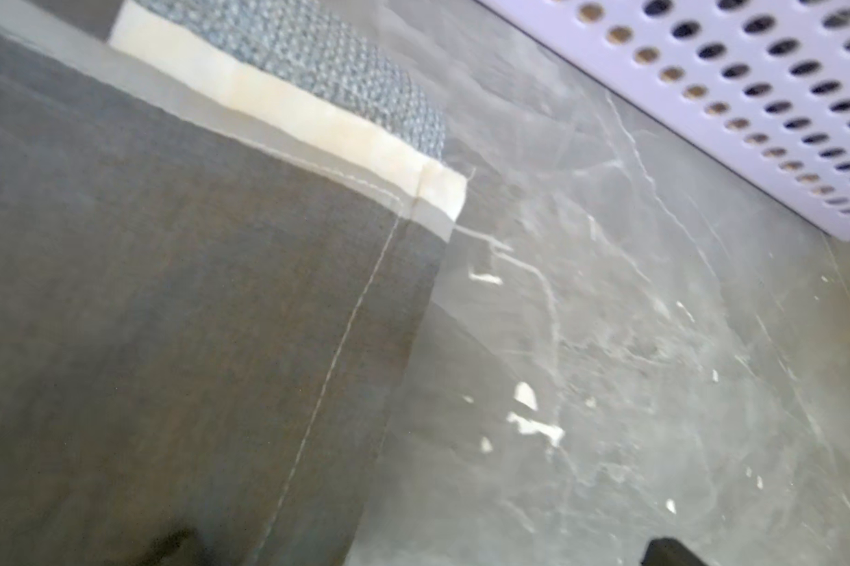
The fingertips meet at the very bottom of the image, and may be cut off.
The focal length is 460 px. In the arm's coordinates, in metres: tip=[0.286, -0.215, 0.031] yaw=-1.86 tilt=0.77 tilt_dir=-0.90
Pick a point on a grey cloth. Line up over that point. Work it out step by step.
Grey cloth: pixel (86, 319)
Spot straight below the gripper: (364, 524)
Offset right in the picture ≈ -0.063 m
Offset up in the picture ≈ 0.048 m
Picture right, in the arm's axes = (cos(yaw), sin(yaw)) = (cos(-1.86), sin(-1.86)) = (-0.285, -0.958)
Picture up, in the arm's axes = (-sin(yaw), cos(yaw)) = (0.958, -0.285)
Move = offset right × picture right + offset up × picture up = -0.063 × (-0.285, -0.958) + 0.048 × (0.958, -0.285) = (0.064, 0.047) m
Target = tip + move = (0.286, -0.215) + (0.064, 0.047) = (0.350, -0.168) m
Length of the move = √(0.064² + 0.047²) = 0.079 m
Lined up to begin with (within 0.02 m)? 0.079 ≥ 0.02, so no
